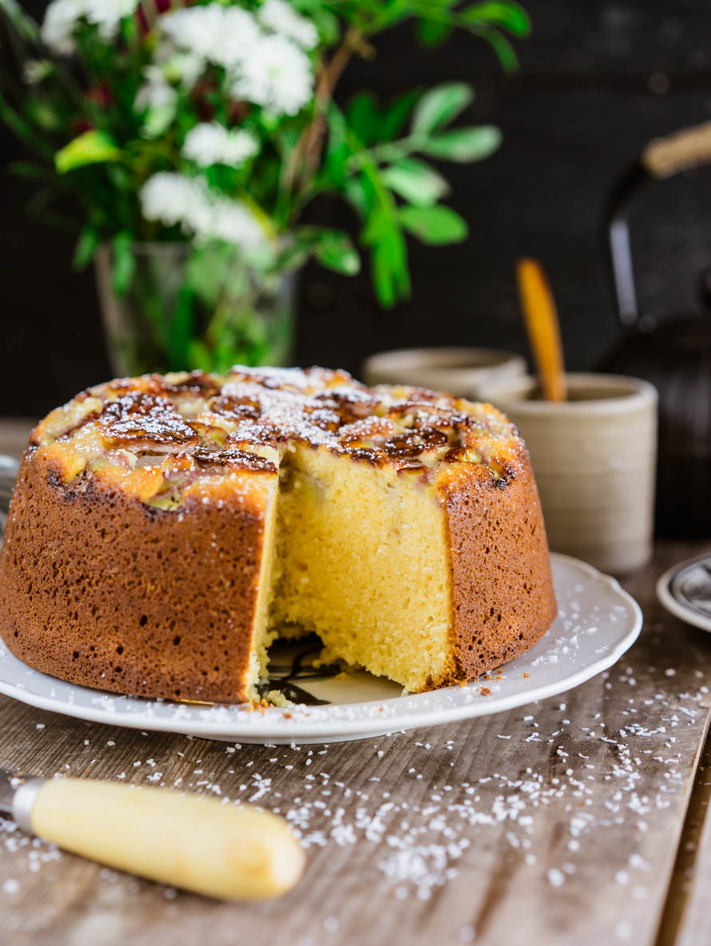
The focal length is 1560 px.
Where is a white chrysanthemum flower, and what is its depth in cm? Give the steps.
Pixel: (200, 211)
Edges: (143, 186), (266, 240)
Span in pixels = √((266 - 143)² + (240 - 186)²) = 134 px
Actual span ≈ 6.3 cm
Depth = focal length × actual span / span in pixels = 1560 × 6.3 / 134 = 73.3 cm
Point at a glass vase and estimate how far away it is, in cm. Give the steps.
Pixel: (192, 308)
Edges: (99, 297), (292, 318)
Span in pixels = √((292 - 99)² + (318 - 297)²) = 194 px
Actual span ≈ 9.8 cm
Depth = focal length × actual span / span in pixels = 1560 × 9.8 / 194 = 78.8 cm
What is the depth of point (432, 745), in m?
0.58
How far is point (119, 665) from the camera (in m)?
0.57
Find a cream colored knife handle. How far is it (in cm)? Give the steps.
Pixel: (164, 836)
Edges: (13, 801), (303, 867)
Span in pixels = √((303 - 13)² + (867 - 801)²) = 297 px
Actual span ≈ 9.3 cm
Depth = focal length × actual span / span in pixels = 1560 × 9.3 / 297 = 48.8 cm
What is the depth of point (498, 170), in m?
0.99
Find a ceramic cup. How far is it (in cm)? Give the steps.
Pixel: (591, 463)
Edges: (568, 375), (629, 570)
Span in pixels = √((629 - 568)² + (570 - 375)²) = 204 px
Actual span ≈ 9.8 cm
Depth = focal length × actual span / span in pixels = 1560 × 9.8 / 204 = 74.9 cm
